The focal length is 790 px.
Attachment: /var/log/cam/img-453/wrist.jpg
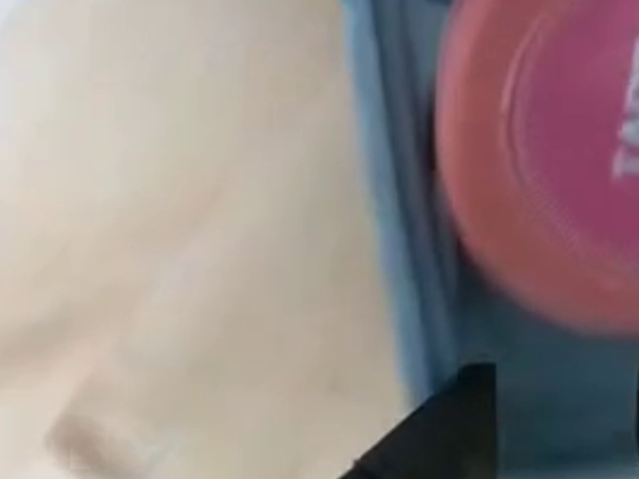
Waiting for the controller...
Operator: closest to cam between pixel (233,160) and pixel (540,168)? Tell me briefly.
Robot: Pixel (540,168) is nearer.
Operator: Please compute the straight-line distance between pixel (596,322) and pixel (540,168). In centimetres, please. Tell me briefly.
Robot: 2.2 centimetres
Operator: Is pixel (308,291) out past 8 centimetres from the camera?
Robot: Yes
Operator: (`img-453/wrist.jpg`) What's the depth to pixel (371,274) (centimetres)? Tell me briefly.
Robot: The camera is 13.2 centimetres from pixel (371,274).
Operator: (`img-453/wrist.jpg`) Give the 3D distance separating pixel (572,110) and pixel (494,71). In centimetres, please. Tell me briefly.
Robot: The distance is about 1.1 centimetres.
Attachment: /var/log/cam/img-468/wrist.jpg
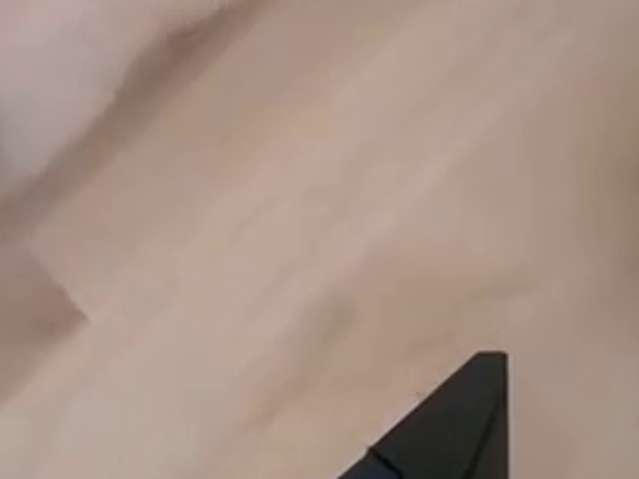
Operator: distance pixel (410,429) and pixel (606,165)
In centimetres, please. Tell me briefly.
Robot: Roughly 16.8 centimetres.
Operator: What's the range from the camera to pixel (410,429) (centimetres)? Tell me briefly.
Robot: That's 7.8 centimetres.
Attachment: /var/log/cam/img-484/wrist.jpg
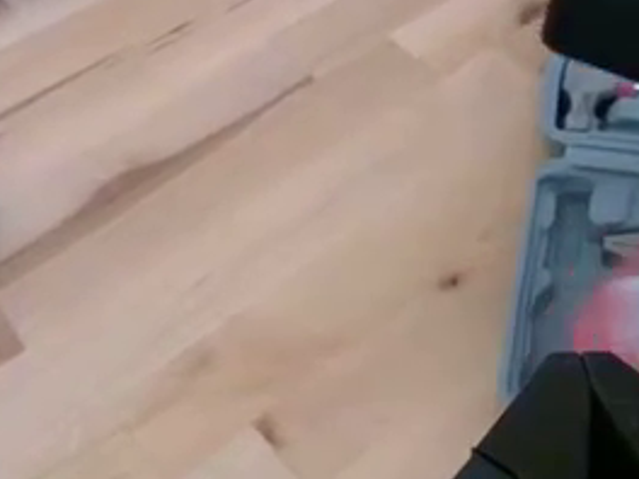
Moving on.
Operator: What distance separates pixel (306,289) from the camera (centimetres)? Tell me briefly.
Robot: Roughly 34.3 centimetres.
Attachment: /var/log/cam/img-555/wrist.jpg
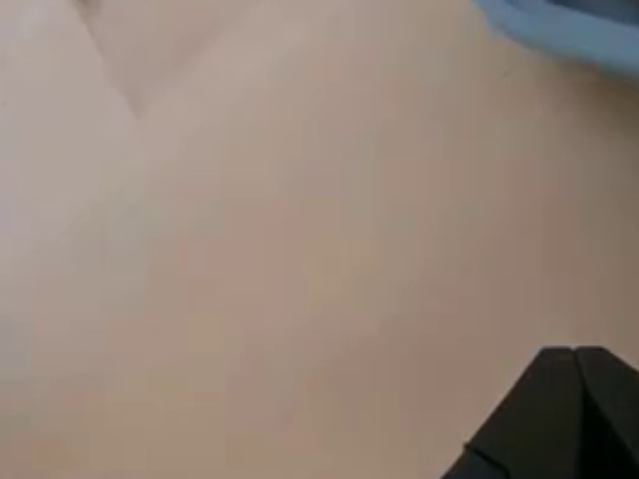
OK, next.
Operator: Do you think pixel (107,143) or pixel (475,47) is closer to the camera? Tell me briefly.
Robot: It looks like pixel (475,47) is nearer.
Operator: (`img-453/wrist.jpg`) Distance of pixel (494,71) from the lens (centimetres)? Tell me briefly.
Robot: Looks like 9.8 centimetres.
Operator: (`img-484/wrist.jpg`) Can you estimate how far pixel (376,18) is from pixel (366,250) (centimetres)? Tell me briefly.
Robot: My estimate is 15.3 centimetres.
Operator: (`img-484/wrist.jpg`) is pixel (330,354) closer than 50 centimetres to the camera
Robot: Yes
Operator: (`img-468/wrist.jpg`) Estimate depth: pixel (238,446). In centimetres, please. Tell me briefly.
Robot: Depth: 22.6 centimetres.
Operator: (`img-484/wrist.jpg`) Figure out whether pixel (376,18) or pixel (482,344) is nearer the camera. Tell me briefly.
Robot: Pixel (482,344) is nearer the lens.
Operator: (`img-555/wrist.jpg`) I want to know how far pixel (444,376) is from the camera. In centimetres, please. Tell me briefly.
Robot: About 13.1 centimetres from the camera.
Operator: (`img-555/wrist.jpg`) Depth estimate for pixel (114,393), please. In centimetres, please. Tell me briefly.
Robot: It's 16.2 centimetres away.
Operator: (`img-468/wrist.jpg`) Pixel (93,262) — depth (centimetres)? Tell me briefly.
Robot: Pixel (93,262) sits about 25.5 centimetres away.
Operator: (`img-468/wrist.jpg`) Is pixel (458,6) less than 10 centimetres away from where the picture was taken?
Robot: No
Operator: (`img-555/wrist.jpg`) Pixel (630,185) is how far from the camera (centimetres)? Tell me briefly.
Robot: 11.7 centimetres or so.
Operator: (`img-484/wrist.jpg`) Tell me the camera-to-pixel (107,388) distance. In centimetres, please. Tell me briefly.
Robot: Close to 33.5 centimetres.
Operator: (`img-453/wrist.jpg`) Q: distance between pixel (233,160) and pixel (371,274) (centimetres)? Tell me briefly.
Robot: The distance is about 2.9 centimetres.
